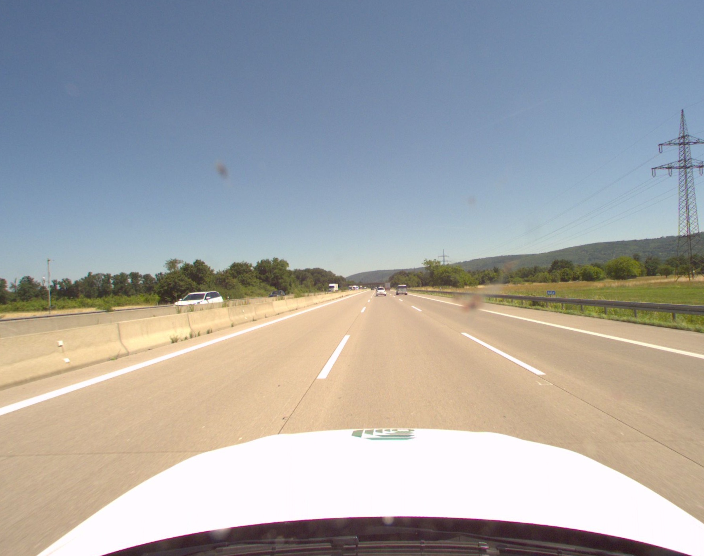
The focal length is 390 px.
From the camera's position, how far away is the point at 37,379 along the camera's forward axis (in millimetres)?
7271

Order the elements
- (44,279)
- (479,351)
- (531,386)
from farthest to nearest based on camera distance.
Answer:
(44,279)
(479,351)
(531,386)

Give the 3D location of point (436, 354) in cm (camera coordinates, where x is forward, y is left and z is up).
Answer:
(849, -191, -168)

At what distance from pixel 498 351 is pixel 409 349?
205cm

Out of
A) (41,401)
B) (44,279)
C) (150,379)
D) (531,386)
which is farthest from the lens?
(44,279)

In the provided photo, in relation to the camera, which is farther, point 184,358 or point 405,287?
point 405,287

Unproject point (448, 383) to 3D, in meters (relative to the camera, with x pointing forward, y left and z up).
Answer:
(5.88, -1.52, -1.62)

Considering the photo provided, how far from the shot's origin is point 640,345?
28.5ft

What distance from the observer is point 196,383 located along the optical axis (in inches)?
260

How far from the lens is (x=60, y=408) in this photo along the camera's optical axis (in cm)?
542

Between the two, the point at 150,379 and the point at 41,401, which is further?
the point at 150,379

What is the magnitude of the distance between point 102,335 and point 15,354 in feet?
7.06

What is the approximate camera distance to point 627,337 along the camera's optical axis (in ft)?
32.9

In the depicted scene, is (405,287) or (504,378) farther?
(405,287)

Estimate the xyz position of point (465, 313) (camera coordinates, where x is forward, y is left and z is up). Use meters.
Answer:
(20.52, -6.23, -1.91)

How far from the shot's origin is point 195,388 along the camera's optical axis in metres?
6.26

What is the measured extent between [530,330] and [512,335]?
147 centimetres

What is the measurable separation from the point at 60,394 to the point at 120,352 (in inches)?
139

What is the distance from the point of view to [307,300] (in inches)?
1383

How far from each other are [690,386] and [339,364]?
568 centimetres

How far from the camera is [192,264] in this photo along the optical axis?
7455 cm

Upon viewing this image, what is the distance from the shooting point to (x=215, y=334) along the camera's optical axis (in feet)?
45.9

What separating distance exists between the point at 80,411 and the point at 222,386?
1.80 meters
